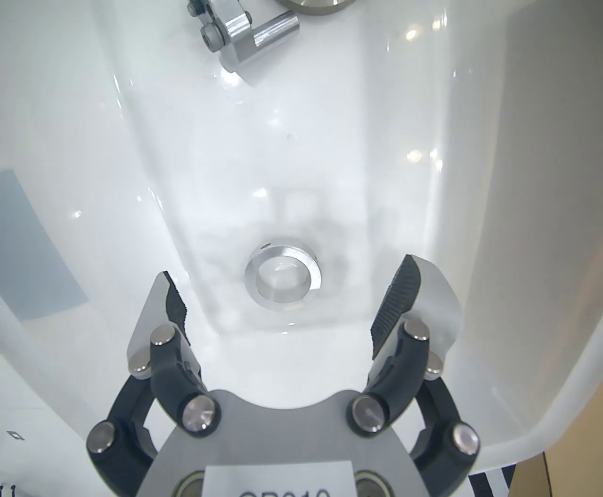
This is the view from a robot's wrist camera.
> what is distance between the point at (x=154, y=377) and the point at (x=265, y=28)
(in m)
Around 0.148 m
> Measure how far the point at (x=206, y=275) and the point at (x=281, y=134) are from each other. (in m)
Around 0.107 m
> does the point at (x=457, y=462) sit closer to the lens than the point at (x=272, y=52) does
Yes
